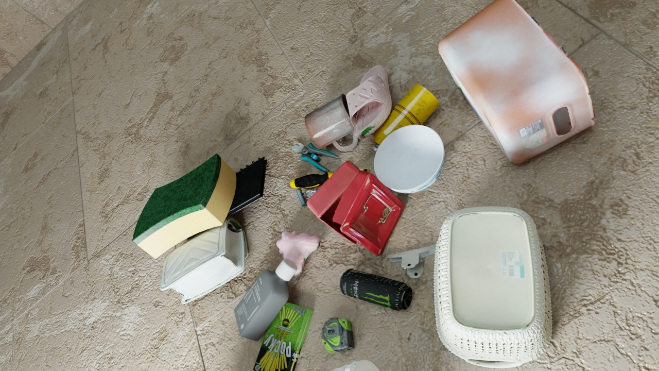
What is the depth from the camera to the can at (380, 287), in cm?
89.3
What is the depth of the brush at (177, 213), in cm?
116.9
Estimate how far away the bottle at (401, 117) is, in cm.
101.2
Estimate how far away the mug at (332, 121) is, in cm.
110.0
